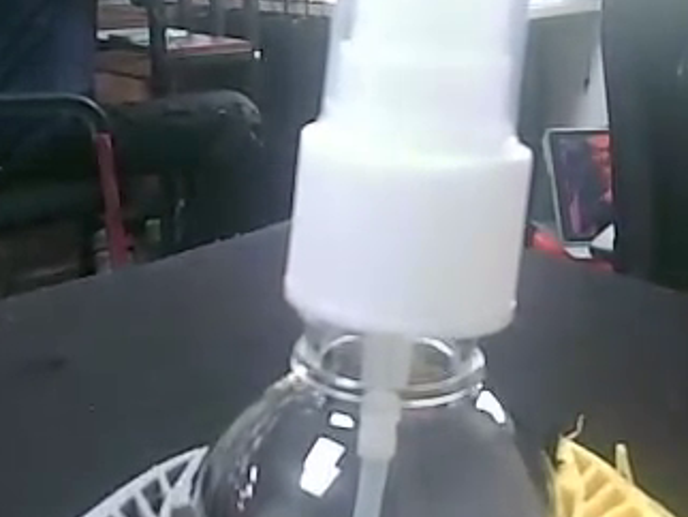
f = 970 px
- measured depth of the spot at pixel (259, 103): 76.3 inches
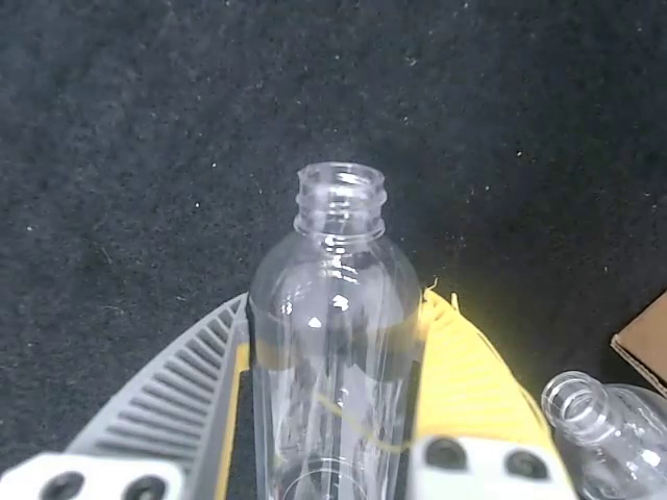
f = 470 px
- measured depth of the bottle at (335, 313): 4.2 inches
